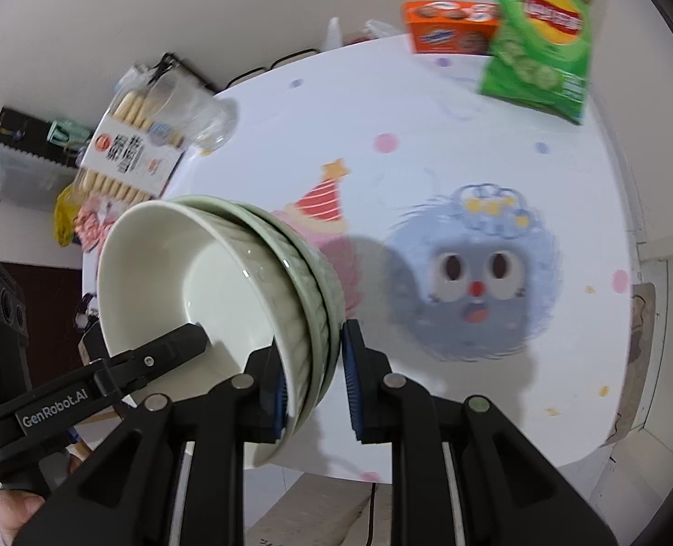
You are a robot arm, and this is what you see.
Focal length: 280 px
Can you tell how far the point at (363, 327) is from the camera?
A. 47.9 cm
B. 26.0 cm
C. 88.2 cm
B
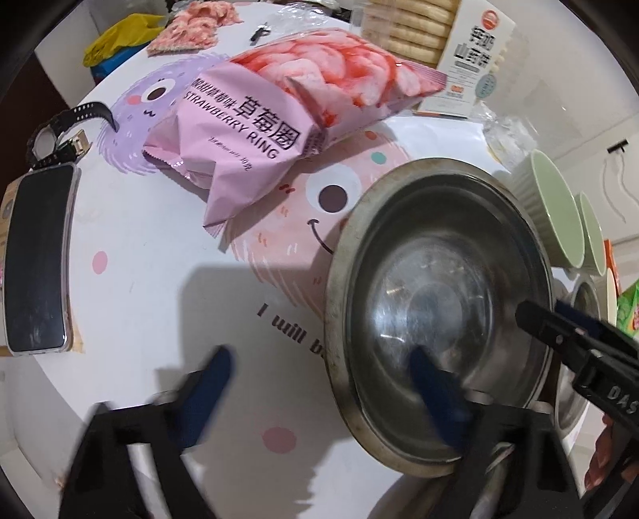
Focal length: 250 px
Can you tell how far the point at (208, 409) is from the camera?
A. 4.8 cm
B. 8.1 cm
B
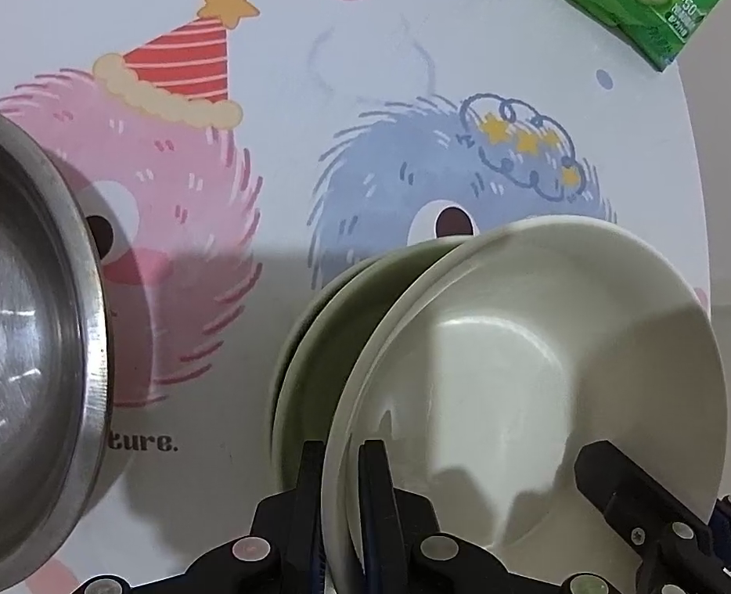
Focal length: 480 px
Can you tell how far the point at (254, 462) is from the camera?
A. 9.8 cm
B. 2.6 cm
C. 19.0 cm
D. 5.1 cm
C
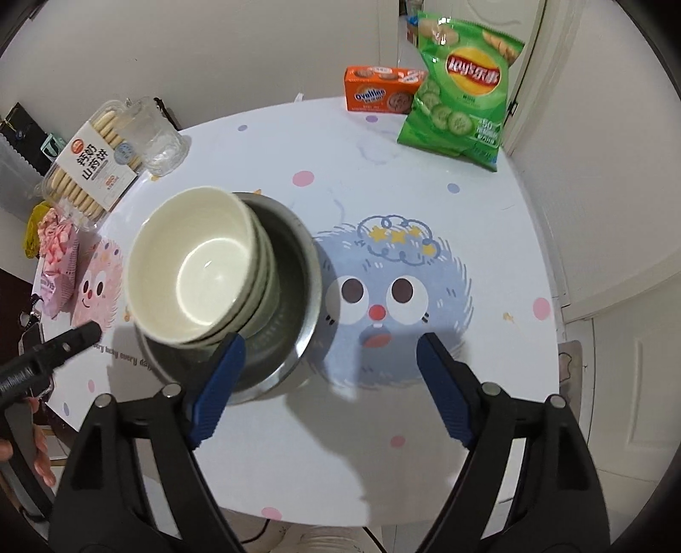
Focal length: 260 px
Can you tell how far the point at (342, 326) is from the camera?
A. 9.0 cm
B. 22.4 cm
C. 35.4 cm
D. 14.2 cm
B
